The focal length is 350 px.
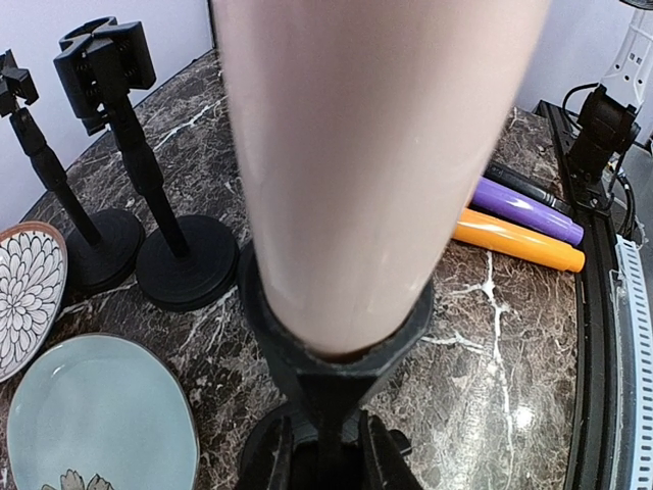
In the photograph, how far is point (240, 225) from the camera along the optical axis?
368 millimetres

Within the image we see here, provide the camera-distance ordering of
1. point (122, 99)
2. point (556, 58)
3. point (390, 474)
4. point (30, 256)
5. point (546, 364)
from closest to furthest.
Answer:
point (390, 474) → point (122, 99) → point (546, 364) → point (30, 256) → point (556, 58)

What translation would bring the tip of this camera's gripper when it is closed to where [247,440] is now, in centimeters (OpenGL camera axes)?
(-5.6, -9.3, -14.2)

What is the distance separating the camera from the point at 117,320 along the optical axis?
29.8 centimetres

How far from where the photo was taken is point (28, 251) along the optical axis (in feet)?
1.067

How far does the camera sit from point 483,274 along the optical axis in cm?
33.0

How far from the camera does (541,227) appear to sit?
34.3cm

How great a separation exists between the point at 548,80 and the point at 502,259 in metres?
0.470

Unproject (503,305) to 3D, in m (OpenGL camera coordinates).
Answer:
(0.182, -0.058, -0.308)

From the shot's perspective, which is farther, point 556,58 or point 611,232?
point 556,58

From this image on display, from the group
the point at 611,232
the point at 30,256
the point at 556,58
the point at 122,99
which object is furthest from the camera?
the point at 556,58

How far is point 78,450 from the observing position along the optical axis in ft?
0.697

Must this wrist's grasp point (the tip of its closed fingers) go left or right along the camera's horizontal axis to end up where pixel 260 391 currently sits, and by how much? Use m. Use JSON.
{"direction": "left", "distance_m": 0.049}

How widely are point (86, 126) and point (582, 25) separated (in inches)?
29.47

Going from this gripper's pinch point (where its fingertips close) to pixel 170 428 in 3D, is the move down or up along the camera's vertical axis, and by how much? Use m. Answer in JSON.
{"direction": "down", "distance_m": 0.087}

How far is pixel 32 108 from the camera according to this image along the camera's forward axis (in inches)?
14.16

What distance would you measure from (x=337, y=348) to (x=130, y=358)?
266 millimetres

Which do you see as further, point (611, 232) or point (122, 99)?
point (611, 232)

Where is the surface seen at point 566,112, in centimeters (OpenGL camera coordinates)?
(49.9, 26.7, -54.4)

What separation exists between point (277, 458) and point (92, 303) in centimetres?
32.6

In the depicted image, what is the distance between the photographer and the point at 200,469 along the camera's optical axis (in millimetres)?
224

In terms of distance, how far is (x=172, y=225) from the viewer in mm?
286

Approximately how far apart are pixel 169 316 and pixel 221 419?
4.25 inches

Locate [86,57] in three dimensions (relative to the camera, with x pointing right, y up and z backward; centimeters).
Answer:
(-12.3, 10.0, -13.8)

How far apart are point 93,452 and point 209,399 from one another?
117 millimetres

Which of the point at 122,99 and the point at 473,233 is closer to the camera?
the point at 122,99

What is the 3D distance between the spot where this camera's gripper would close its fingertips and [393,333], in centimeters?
4.8
